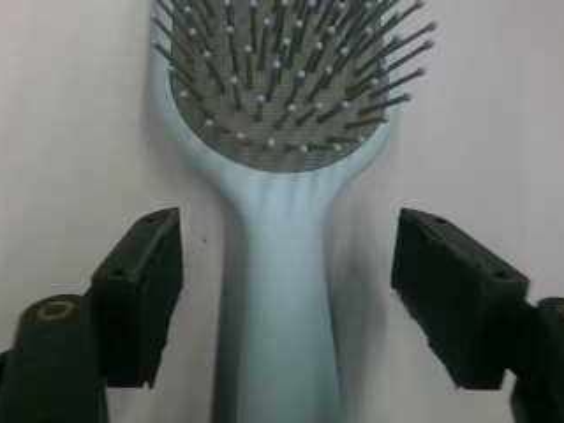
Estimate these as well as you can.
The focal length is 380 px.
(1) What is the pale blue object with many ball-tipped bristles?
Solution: It is a hairbrush.
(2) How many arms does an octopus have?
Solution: An octopus has eight arms.
(3) The spot at (267, 136) to the pale blue hairbrush near (282, 265), how far? Reply in plain English.
Solution: My estimate is 3.1 cm.
(4) Straight-line distance, the spot at (540, 388) to the spot at (207, 23)? Reply in plain English.
Solution: About 9.4 cm apart.
(5) What is the depth value of the pale blue hairbrush near (282, 265)? Reply in plain English.
Solution: Maybe 9.4 cm.
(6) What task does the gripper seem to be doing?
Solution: Getting ready to grasp a hairbrush
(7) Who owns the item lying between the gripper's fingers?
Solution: The photo can't tell us who owns it.
(8) Out of the spot at (341, 254) and the spot at (207, 23), which one is the farther away? Reply in plain English.
Solution: That's the spot at (341, 254).
